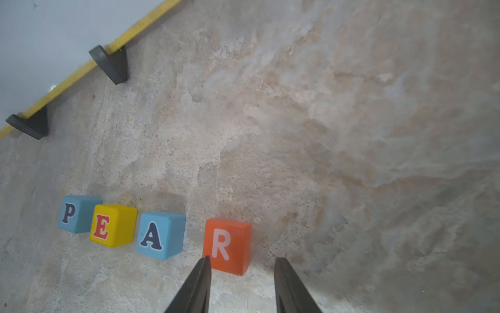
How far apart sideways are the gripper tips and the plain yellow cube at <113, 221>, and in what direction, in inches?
left 4.4
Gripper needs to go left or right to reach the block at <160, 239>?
left
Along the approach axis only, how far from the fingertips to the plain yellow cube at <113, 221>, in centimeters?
5.2
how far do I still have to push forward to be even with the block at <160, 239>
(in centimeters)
3.3
